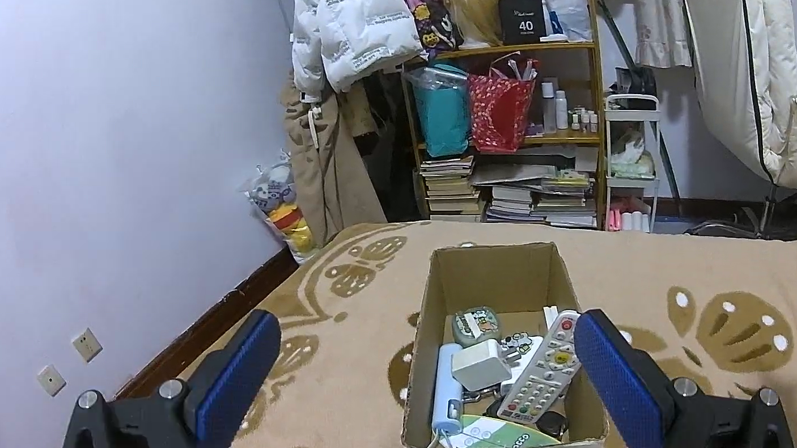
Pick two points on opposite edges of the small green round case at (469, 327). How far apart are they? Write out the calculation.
Physical span ≈ 5.6 cm
Edges: (452, 332), (498, 320)
Span in the image = √((498 - 452)² + (332 - 320)²) = 48 px
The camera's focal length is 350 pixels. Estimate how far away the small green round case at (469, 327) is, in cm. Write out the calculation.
Depth = focal length × physical span / span in the image = 350 × 5.6 / 48 = 40.8 cm
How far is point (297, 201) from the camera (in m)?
1.272
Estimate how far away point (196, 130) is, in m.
1.043
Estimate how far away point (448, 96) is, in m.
1.110
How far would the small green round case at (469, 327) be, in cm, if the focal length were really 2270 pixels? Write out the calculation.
Depth = focal length × physical span / span in the image = 2270 × 5.6 / 48 = 264.8 cm
